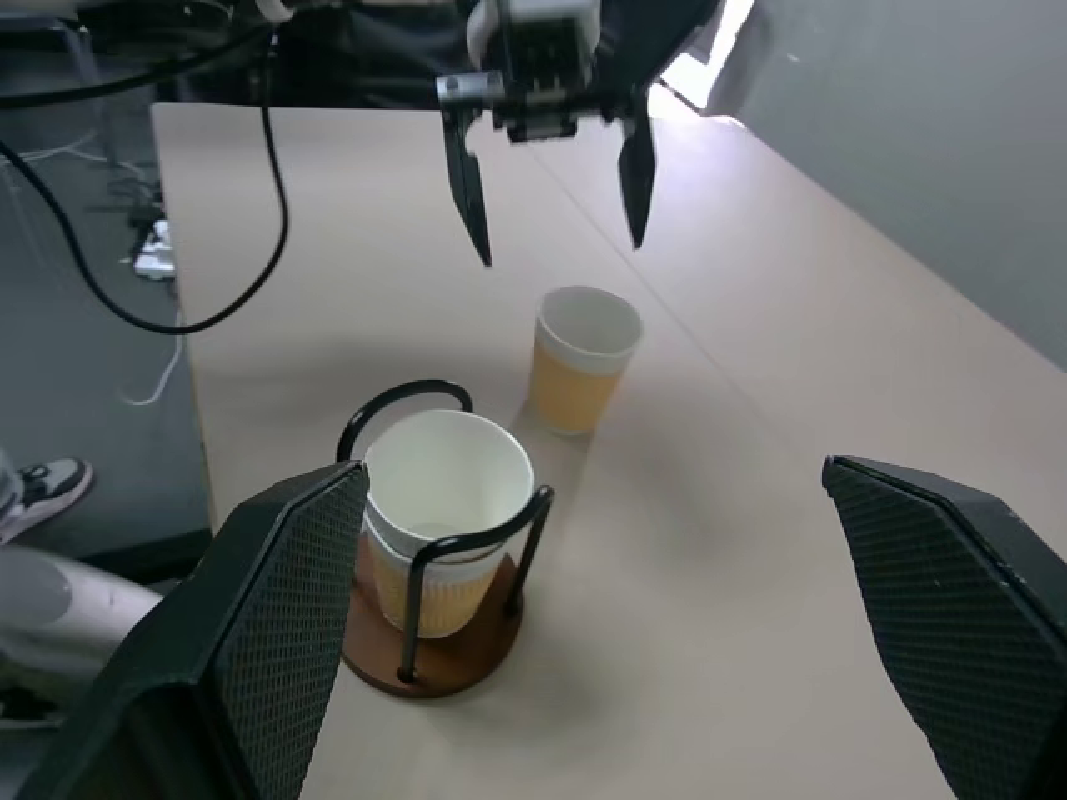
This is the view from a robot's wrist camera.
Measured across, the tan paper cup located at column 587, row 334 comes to 58 millimeters.
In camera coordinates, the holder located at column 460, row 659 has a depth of 332 millimeters.
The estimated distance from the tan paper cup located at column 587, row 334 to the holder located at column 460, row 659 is 233 millimeters.
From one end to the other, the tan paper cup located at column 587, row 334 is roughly 95 millimeters.
